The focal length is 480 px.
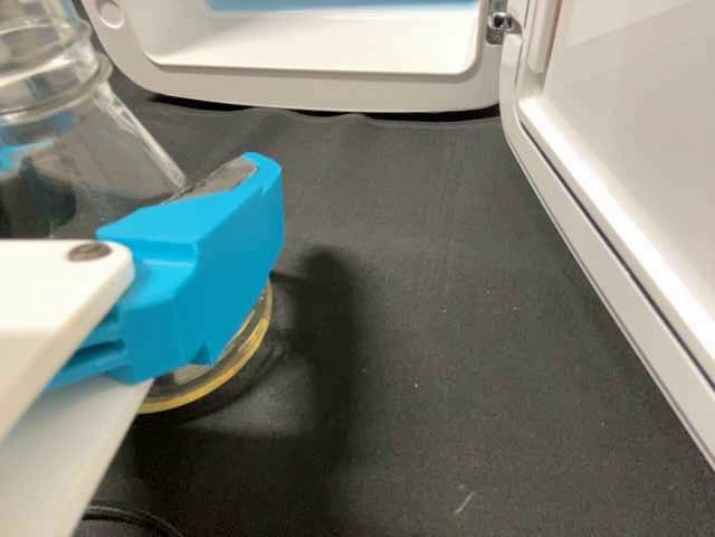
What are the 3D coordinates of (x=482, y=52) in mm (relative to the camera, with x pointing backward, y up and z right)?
(-259, 115, 68)

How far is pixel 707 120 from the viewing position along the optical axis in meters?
0.127

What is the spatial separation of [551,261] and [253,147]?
0.182 metres

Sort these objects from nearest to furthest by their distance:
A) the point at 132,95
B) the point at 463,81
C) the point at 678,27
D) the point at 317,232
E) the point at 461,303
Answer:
the point at 678,27
the point at 461,303
the point at 317,232
the point at 463,81
the point at 132,95

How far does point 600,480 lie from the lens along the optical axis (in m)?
0.144

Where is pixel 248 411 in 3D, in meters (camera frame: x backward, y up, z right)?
(-0.171, -0.050, -0.037)

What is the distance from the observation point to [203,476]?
0.157 m

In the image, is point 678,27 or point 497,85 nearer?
point 678,27

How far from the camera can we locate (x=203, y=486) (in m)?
0.155

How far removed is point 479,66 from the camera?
0.264 meters

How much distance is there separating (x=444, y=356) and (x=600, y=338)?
2.21 inches

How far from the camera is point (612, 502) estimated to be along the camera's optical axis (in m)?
0.139

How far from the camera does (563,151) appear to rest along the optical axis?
0.197 m

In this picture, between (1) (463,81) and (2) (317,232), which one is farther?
(1) (463,81)

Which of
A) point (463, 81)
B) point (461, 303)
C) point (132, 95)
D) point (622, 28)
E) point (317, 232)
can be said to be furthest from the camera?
point (132, 95)

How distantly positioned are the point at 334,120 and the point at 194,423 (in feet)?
0.665

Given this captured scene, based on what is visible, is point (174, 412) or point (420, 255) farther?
point (420, 255)

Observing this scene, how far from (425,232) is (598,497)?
124mm

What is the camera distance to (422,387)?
0.559ft

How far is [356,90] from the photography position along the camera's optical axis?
0.293 m

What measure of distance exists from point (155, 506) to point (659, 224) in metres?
0.179

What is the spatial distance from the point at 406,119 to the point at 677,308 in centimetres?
19.5

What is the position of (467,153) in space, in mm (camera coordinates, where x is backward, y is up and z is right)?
(-264, 63, 62)
